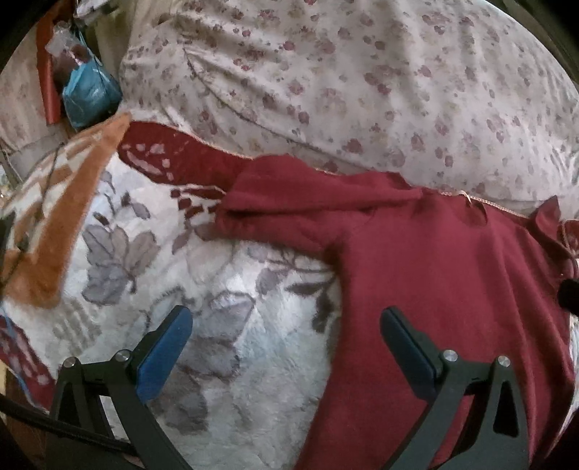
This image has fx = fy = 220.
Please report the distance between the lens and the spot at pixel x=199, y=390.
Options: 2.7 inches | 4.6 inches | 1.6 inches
4.6 inches
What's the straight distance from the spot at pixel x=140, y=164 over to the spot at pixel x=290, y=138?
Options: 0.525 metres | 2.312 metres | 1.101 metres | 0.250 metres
0.250 metres
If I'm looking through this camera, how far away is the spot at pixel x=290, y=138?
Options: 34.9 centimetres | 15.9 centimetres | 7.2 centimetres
34.9 centimetres
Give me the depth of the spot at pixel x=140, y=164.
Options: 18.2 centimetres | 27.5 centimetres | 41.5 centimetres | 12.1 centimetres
27.5 centimetres
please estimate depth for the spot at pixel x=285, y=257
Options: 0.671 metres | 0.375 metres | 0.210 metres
0.210 metres
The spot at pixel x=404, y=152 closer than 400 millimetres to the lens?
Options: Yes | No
Yes
